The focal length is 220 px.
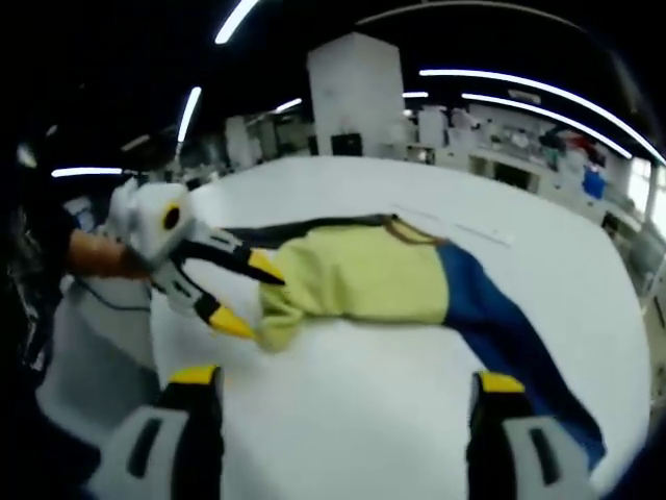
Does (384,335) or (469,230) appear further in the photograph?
(469,230)

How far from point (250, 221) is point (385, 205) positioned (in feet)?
1.181

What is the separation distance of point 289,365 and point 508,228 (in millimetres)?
519

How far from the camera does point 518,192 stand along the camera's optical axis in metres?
0.631

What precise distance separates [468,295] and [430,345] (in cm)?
8.2

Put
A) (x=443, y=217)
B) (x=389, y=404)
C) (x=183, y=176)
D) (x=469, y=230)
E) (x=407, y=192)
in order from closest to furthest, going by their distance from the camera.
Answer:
(x=389, y=404) → (x=469, y=230) → (x=443, y=217) → (x=407, y=192) → (x=183, y=176)

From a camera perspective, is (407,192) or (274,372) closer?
(274,372)

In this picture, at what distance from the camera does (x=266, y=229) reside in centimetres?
46.1

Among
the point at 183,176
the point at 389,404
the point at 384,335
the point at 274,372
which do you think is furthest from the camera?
the point at 183,176

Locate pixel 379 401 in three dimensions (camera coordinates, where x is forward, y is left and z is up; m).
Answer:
(0.166, -0.033, -0.115)

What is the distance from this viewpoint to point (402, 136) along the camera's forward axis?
2206 mm

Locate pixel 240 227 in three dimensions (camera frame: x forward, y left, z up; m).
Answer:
(0.518, 0.261, 0.111)

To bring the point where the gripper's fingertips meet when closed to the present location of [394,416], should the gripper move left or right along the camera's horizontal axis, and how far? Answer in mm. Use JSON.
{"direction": "right", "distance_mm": 34}

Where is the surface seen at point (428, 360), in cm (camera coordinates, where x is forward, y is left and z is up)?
(19.3, -8.6, -9.0)

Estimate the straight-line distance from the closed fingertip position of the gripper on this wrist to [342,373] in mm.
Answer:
80

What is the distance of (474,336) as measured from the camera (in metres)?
0.201

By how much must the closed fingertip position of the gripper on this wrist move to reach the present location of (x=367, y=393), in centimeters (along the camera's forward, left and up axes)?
(4.6, -1.2, -5.5)

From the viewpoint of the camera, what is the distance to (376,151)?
2.717m

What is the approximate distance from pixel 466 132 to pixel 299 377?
2575 mm

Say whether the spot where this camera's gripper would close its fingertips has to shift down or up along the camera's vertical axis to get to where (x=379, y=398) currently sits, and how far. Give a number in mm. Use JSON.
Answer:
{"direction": "down", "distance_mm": 58}

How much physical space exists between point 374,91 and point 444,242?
3.129 meters

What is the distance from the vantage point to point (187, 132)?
11.826 ft

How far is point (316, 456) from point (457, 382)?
142 mm

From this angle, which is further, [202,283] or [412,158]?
[412,158]

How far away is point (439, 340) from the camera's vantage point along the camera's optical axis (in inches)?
8.26

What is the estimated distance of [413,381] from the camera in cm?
17.7

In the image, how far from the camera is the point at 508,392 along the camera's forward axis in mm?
62
